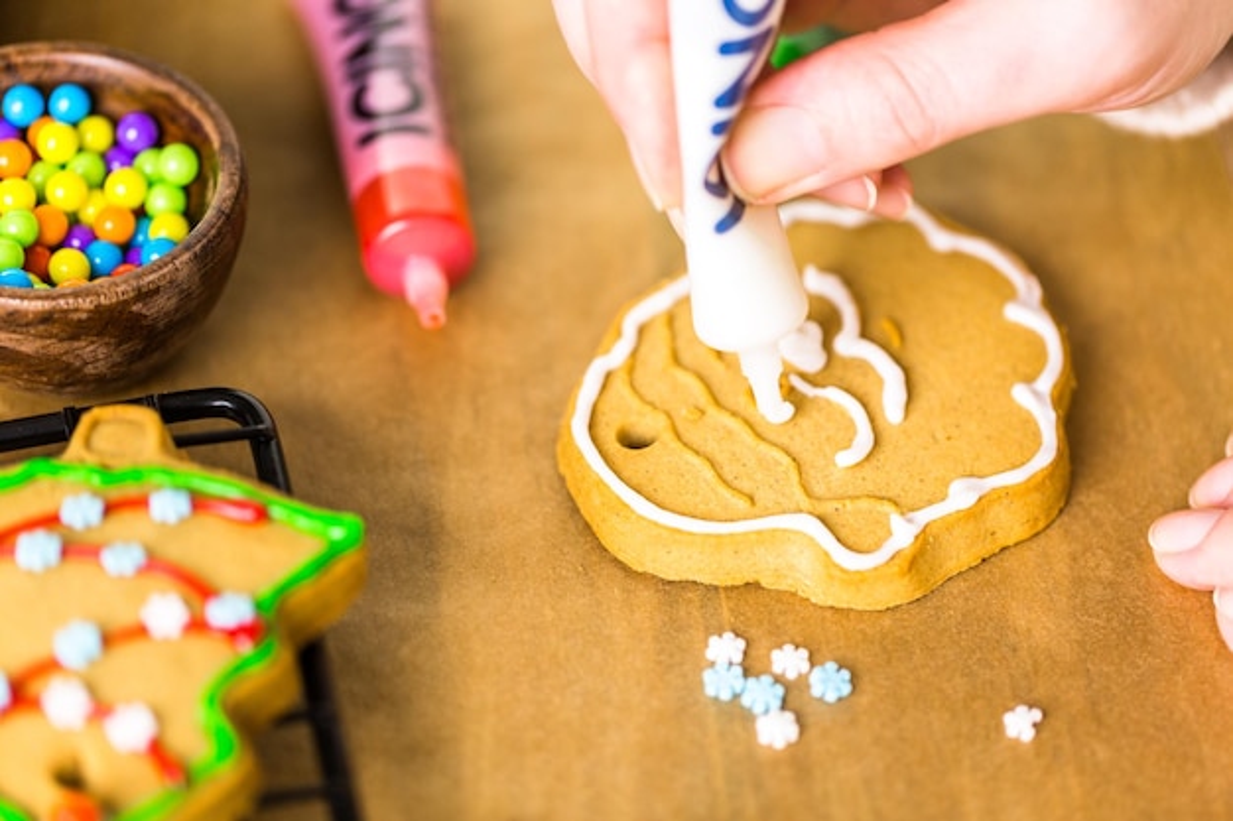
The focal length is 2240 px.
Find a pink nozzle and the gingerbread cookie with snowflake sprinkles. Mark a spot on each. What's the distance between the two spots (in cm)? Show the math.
Pink nozzle: at (426, 290), depth ≈ 36.4 cm
Gingerbread cookie with snowflake sprinkles: at (853, 434), depth ≈ 34.1 cm
Offset in the image plane ≈ 7.1 cm
Depth offset = 36.4 - 34.1 = 2.3 cm
Total distance = √(offset in the image plane² + depth offset²) = √(7.1² + 2.3²) = 7.5 cm
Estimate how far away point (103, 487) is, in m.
0.31
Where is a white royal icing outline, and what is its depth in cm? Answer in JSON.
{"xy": [806, 522], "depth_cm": 32.9}
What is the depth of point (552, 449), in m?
0.35
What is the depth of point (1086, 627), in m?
0.33
